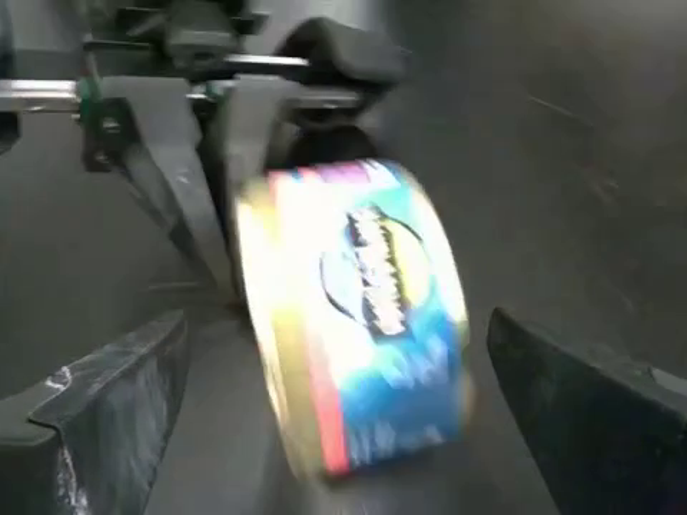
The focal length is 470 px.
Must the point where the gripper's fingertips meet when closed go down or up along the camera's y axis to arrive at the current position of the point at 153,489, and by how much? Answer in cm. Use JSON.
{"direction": "down", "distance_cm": 6.1}

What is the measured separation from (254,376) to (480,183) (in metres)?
0.13

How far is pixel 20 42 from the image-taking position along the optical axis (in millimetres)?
317

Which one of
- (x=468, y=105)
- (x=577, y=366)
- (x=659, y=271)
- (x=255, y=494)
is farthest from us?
(x=468, y=105)

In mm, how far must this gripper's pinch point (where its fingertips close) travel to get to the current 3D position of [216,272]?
73

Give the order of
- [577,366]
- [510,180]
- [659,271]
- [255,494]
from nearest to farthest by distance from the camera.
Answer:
[577,366] < [255,494] < [659,271] < [510,180]

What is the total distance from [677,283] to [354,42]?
0.15 meters

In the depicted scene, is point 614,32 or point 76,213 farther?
point 614,32

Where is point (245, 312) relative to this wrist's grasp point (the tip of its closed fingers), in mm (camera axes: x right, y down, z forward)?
(-41, 4, 77)

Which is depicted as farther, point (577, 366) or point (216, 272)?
point (216, 272)

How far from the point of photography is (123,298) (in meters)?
0.20

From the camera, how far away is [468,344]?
173 millimetres

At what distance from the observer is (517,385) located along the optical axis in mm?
99

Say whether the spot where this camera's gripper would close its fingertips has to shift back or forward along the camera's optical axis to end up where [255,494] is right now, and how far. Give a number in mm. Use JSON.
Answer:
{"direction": "forward", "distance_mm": 41}

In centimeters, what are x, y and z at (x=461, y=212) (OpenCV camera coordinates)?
(5.0, -1.9, 20.4)

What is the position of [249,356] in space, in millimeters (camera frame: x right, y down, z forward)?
(-36, 38, 177)

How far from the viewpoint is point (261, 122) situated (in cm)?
16.6

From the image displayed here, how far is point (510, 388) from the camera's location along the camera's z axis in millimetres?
102

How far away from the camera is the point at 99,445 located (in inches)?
2.55

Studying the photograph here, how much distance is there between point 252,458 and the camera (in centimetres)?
15.7

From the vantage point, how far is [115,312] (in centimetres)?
19.1

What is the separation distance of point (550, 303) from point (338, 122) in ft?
0.41

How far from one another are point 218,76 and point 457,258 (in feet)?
0.38

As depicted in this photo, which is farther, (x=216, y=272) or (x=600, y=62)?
(x=600, y=62)

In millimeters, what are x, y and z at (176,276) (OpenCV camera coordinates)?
(-73, 8, 198)

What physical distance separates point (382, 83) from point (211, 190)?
0.10m
